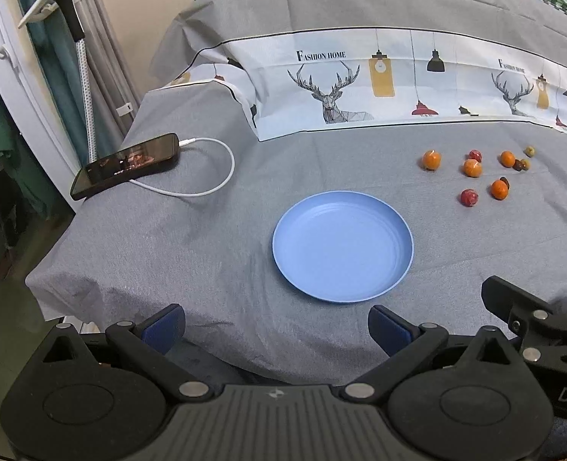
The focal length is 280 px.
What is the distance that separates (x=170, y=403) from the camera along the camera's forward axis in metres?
0.056

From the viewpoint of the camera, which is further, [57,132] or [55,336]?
[57,132]

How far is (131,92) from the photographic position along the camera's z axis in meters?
0.854

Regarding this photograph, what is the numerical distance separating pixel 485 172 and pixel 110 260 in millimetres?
666

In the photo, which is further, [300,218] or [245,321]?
[300,218]

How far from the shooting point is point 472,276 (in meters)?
0.341

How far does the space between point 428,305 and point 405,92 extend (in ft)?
1.962

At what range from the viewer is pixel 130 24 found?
2.288 ft

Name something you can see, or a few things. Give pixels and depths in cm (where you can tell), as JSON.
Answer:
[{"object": "black phone", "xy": [125, 169], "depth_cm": 31.8}, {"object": "floor", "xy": [13, 308]}, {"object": "empty blue plate", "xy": [343, 251], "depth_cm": 40.0}, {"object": "white charging cable", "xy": [232, 162]}]

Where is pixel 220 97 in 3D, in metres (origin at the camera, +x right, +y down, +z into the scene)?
(-0.122, -0.262, 0.500)

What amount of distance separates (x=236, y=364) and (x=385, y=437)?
10.92 inches

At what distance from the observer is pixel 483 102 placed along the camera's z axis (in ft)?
2.063

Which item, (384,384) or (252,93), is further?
(252,93)

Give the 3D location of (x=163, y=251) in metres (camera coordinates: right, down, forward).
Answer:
(-0.124, 0.021, 0.273)

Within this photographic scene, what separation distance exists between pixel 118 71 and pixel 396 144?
3.072 ft

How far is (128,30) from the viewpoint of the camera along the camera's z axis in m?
0.711

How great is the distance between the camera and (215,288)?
283 mm

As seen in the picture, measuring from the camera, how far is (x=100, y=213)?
0.944 ft
